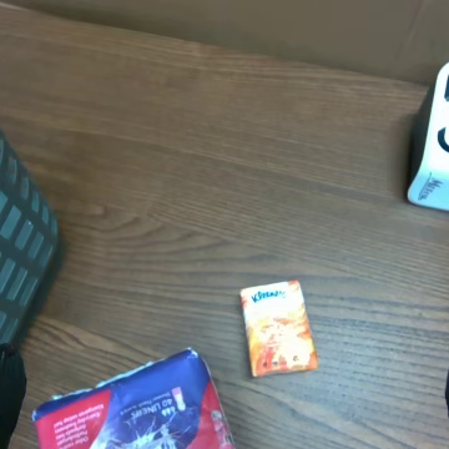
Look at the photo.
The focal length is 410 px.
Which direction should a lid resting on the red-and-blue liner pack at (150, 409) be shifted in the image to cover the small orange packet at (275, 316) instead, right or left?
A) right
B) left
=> A
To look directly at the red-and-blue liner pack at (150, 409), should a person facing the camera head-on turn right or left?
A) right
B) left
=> A
